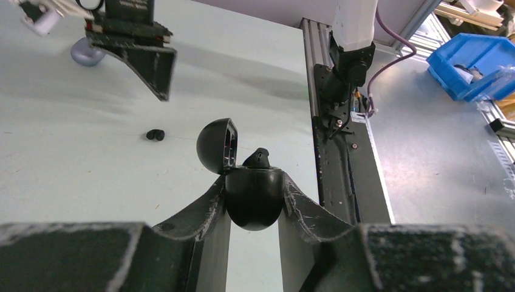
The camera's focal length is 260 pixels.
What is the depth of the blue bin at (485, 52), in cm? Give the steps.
Real span ≈ 18.0 cm
Edges: (470, 34), (470, 100)
Span in the image = 100 - 34 = 66 px
Distance from the camera = focal length * real span / span in the image = 260 * 18.0 / 66 = 70.9 cm
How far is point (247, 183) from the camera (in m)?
0.107
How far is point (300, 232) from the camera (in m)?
0.069
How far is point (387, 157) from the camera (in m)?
0.517
